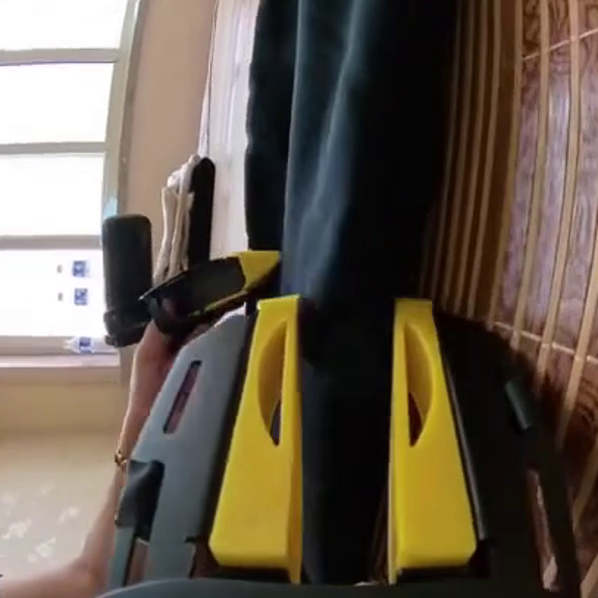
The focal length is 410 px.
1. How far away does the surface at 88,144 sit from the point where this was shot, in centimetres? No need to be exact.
163 cm
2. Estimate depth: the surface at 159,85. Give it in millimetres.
1530 mm
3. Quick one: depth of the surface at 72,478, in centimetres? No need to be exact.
141 cm
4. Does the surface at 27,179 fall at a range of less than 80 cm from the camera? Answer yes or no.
no
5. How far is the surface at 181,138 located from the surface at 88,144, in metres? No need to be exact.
0.44 m
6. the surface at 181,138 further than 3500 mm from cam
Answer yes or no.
no
